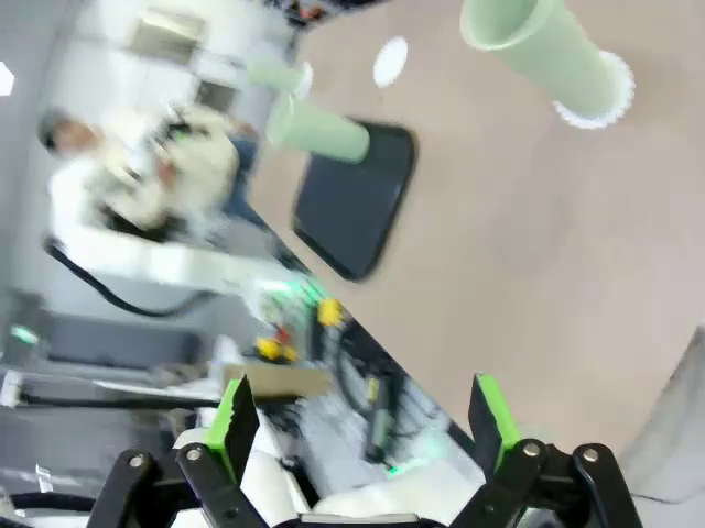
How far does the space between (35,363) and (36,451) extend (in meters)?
1.98

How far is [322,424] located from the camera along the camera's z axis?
921 mm

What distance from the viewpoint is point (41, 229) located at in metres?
3.24

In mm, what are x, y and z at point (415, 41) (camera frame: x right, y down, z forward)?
(103, -403, 602)

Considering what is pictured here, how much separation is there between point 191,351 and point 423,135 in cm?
487.3

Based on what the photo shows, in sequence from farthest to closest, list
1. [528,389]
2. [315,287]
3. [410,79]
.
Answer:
1. [315,287]
2. [410,79]
3. [528,389]

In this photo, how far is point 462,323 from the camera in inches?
18.06

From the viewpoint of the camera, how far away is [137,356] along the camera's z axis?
174.05 inches

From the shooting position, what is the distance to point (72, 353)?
12.962 ft

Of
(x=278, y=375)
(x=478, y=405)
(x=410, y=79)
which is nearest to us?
(x=478, y=405)

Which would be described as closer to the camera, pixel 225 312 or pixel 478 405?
pixel 478 405

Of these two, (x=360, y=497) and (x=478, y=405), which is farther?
(x=360, y=497)

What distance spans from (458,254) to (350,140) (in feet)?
0.97

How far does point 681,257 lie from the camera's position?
260 millimetres

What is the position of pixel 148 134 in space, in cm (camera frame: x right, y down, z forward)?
(-67.0, -45.3, 111.4)

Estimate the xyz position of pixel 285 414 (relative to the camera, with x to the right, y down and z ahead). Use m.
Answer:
(-0.192, 0.381, 1.037)

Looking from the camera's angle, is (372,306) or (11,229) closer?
(372,306)

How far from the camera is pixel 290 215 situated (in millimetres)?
908

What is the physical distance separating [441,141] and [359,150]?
0.603ft

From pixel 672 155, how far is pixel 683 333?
158mm

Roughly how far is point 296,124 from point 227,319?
363.0cm

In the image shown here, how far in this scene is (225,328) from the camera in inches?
156.56

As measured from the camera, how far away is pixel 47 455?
207.1 centimetres
